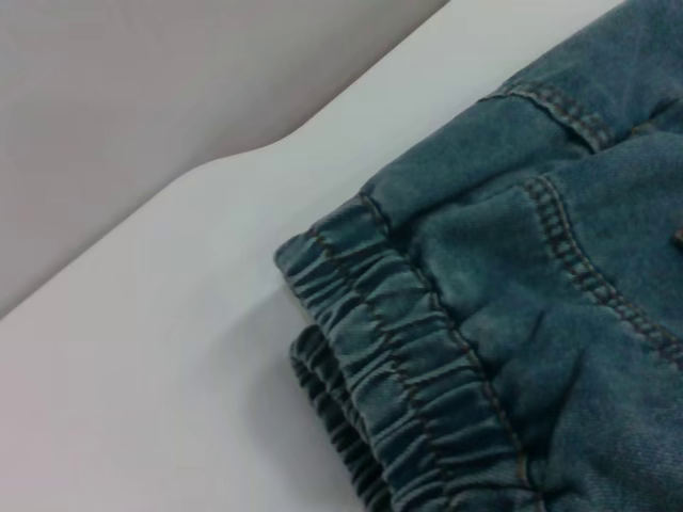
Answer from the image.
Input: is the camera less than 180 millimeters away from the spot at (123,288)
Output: No.
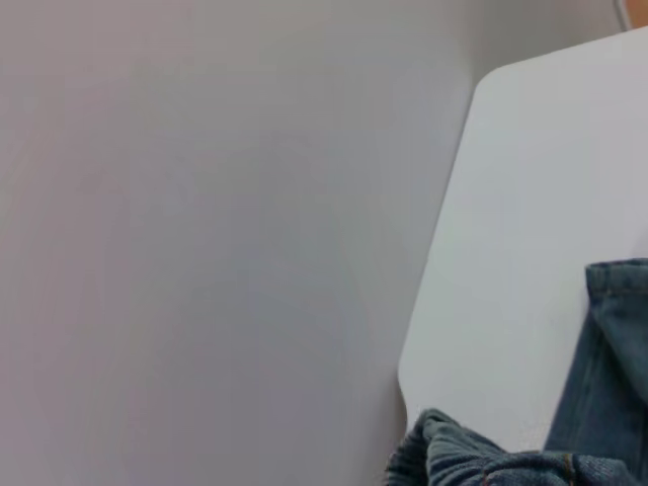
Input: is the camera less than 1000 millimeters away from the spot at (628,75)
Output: Yes.
